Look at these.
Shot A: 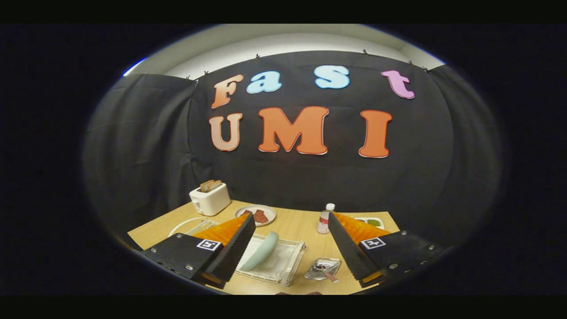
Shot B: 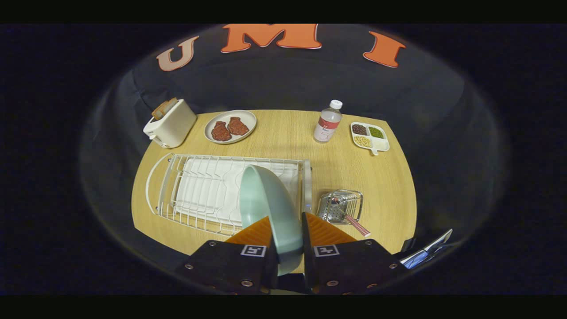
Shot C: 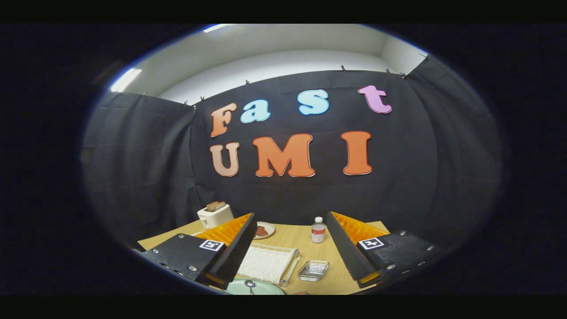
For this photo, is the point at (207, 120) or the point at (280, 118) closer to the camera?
the point at (280, 118)
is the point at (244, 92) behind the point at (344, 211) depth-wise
yep
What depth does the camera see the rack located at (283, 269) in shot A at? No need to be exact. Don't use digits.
thirteen inches
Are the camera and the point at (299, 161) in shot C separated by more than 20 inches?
yep
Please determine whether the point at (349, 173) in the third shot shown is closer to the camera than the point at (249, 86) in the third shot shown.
yep
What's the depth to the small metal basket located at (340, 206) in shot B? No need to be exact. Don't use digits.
thirteen inches
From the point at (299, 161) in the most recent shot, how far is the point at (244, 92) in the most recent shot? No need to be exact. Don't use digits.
twenty-six inches
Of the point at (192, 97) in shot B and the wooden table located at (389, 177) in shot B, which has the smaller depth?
the wooden table located at (389, 177) in shot B
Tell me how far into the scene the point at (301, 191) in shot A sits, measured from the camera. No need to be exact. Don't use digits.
thirty inches
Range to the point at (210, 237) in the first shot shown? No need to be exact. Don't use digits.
three inches
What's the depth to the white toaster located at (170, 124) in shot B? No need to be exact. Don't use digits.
fourteen inches
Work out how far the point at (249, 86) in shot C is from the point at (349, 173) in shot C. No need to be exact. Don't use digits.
thirty-five inches
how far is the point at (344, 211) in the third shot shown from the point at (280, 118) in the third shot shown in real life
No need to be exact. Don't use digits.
twenty-seven inches
